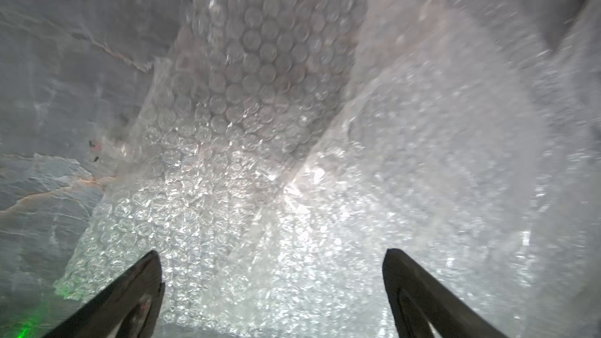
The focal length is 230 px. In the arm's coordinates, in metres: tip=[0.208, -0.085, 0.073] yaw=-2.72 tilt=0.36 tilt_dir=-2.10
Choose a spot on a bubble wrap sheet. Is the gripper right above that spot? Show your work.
Bubble wrap sheet: pixel (290, 169)
Where the gripper would land: (248, 201)
Error right in the picture: about 0.029 m
Error up in the picture: about 0.018 m
Picture right, in the arm's axes = (cos(yaw), sin(yaw)) = (cos(-2.72), sin(-2.72)) = (-0.912, -0.409)
Picture up, in the arm's axes = (-sin(yaw), cos(yaw)) = (0.409, -0.912)
Move = error right * picture right + error up * picture up = 0.029 * (-0.912, -0.409) + 0.018 * (0.409, -0.912) = (-0.019, -0.028) m
Goal = tip + move = (0.208, -0.085) + (-0.019, -0.028) = (0.189, -0.113) m
Distance to move = sqrt((-0.019)^2 + (-0.028)^2) = 0.034 m
Lined up (within 0.02 m)? 0.034 >= 0.02, so no
